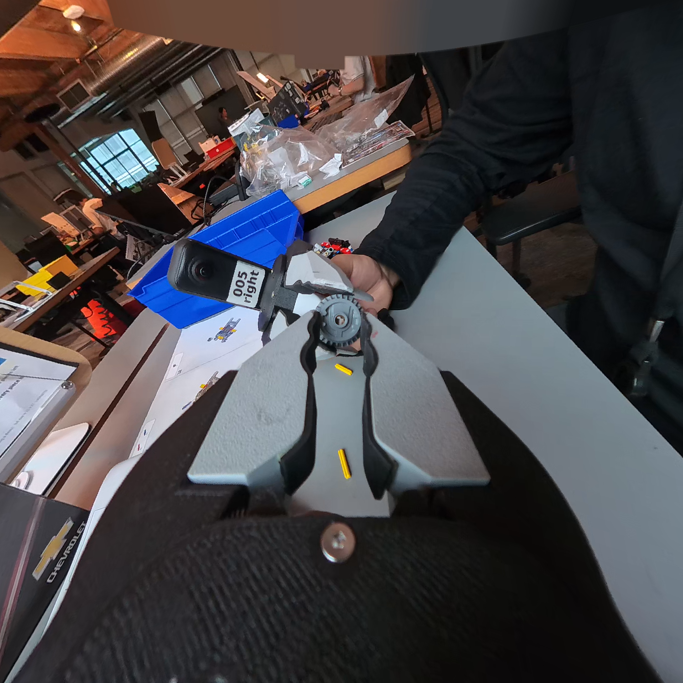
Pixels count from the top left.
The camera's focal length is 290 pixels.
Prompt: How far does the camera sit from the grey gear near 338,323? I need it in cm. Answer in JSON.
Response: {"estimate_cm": 13.8}

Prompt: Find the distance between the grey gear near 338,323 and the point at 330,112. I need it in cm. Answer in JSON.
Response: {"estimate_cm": 264.2}

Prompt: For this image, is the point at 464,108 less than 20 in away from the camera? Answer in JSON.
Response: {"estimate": true}

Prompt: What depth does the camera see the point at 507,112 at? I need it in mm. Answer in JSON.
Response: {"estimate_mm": 307}

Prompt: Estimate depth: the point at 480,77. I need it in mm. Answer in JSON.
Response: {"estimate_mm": 321}

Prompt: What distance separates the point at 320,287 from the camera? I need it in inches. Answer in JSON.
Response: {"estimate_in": 6.3}

